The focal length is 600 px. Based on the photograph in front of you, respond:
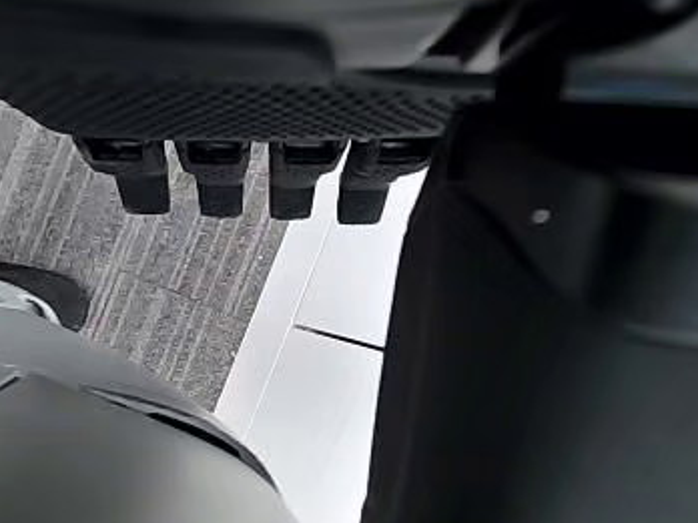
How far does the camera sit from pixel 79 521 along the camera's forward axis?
5.6cm

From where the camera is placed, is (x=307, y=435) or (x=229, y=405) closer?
(x=307, y=435)

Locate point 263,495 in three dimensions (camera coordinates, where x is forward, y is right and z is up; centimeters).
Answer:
(9.5, -1.4, -3.9)

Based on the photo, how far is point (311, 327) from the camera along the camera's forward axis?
52.8cm

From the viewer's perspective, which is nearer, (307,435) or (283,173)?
(283,173)

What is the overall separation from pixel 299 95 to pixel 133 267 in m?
0.521

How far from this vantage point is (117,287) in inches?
21.52

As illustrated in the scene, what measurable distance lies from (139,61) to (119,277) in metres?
0.531

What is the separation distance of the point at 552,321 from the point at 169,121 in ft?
0.205

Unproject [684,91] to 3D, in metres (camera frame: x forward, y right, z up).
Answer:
(0.051, 0.026, 0.013)

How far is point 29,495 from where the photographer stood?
5.6 cm

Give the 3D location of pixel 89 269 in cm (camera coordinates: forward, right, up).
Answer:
(53.3, -24.2, -0.6)

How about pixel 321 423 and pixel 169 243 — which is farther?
pixel 169 243

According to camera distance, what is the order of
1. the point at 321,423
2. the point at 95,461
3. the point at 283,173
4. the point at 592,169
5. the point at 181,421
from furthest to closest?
the point at 321,423 → the point at 283,173 → the point at 181,421 → the point at 95,461 → the point at 592,169

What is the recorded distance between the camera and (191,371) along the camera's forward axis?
58.9 centimetres

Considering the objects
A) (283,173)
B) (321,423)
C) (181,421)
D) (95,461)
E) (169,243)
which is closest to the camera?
(95,461)

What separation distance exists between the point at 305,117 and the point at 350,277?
438 millimetres

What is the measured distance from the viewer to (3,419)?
67mm

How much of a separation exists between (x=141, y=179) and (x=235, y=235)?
482 millimetres

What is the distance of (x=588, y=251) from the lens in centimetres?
4.0

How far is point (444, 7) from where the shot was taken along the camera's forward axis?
5.1 cm

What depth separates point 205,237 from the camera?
0.592 meters

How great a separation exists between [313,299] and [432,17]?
0.500 metres
